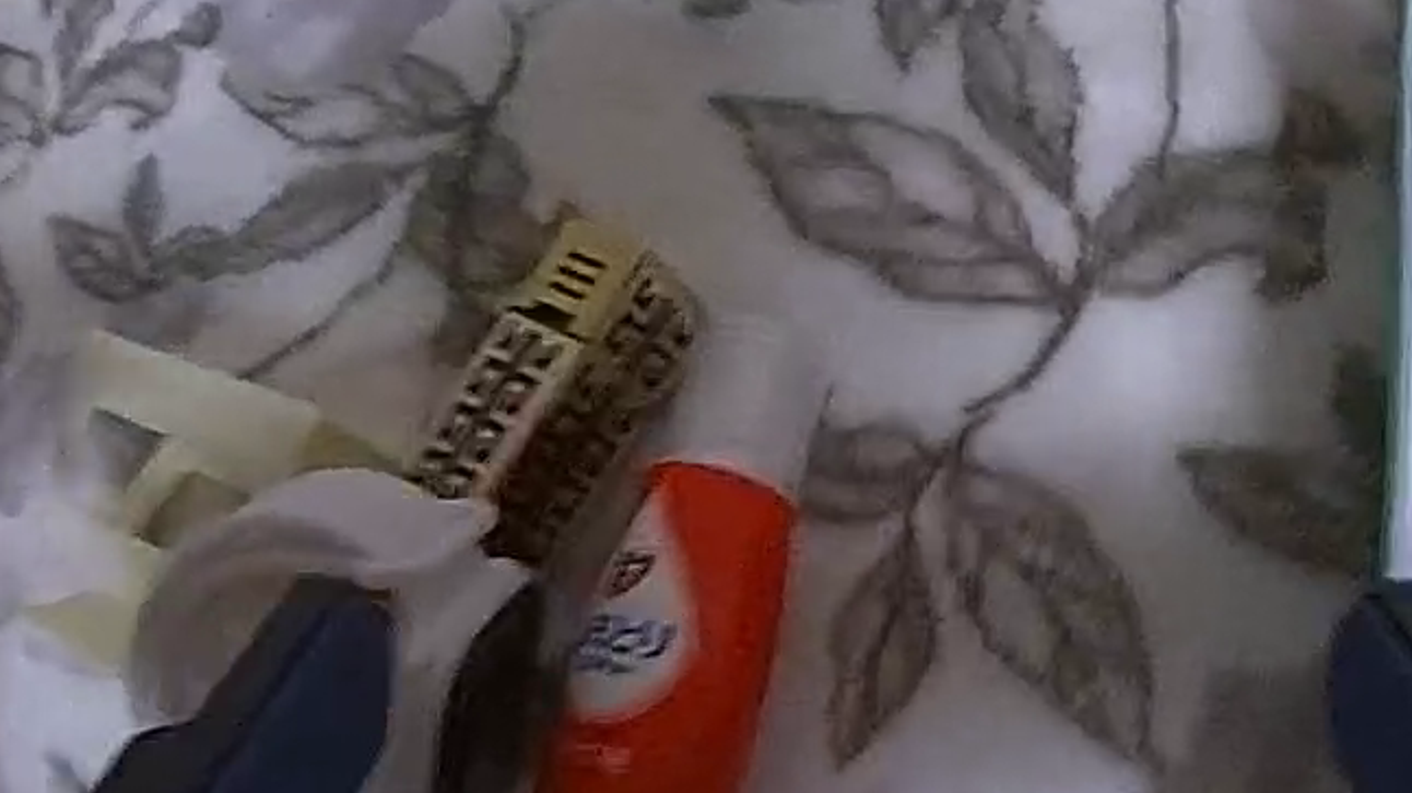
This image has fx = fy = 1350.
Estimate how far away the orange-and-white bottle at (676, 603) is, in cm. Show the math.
True size ~ 2.2 cm
Endpoints: (597, 581), (778, 631)
Size in the image = sqrt((778 - 597)**2 + (631 - 581)**2) = 188 px
Depth = focal length * true size / size in the image = 1350 * 2.2 / 188 = 15.8 cm
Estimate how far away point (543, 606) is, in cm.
17.3
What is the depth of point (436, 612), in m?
0.136
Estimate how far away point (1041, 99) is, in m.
0.193
